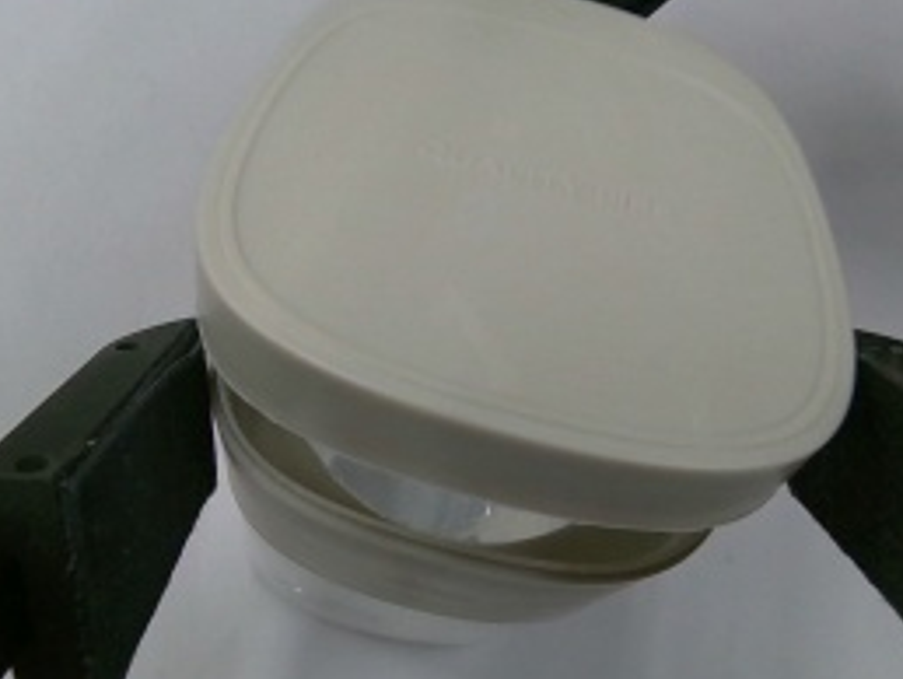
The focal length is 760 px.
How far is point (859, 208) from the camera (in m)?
0.256
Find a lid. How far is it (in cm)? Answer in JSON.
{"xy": [526, 232], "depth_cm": 7.8}
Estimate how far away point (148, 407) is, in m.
0.080
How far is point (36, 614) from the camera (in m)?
0.070
